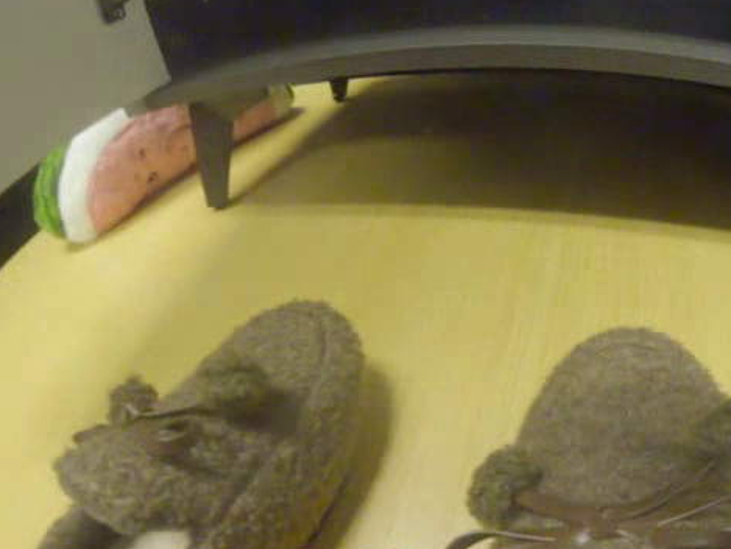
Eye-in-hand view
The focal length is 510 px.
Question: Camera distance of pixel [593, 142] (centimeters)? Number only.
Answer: 36.6

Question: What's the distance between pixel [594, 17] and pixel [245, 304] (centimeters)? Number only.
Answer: 27.5

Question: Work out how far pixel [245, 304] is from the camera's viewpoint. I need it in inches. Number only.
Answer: 11.9

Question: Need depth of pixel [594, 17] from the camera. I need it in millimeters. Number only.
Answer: 226

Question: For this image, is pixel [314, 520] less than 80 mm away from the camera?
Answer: nope

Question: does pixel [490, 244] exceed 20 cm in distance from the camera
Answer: yep

